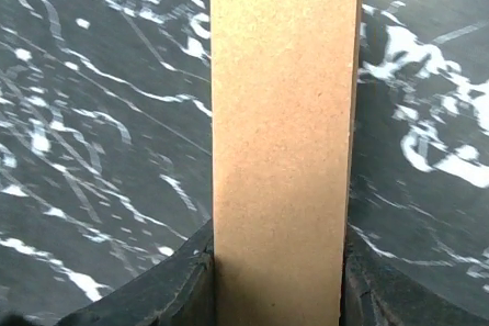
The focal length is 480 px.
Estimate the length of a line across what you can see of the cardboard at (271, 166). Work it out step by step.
Real size ≈ 2.9 cm
Edges: (214, 166), (348, 166)
Apparent size = 348 - 214 = 134 px
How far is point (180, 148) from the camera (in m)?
0.279
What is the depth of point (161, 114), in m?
0.278
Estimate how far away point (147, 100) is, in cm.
27.9
